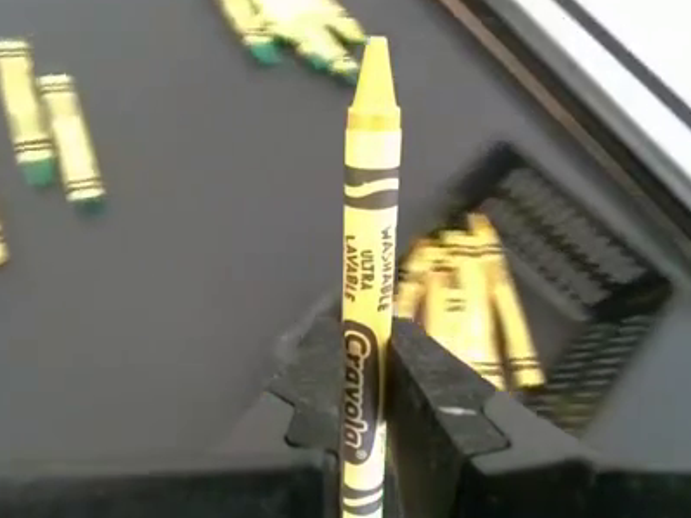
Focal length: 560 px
the camera and pixel (338, 111) less than 200 mm apart? Answer yes or no. -> No
What's farther from the viewpoint: the yellow crayon seen at (366, 245) or pixel (371, 19)? -> Pixel (371, 19)
What depth does the camera see pixel (312, 40) at? Use mm. -> ~335 mm
Are the camera and pixel (125, 257) separated by more than 500 mm? Answer yes or no. -> No
How far away from the viewer does pixel (180, 233) sit? Use mm. -> ~278 mm
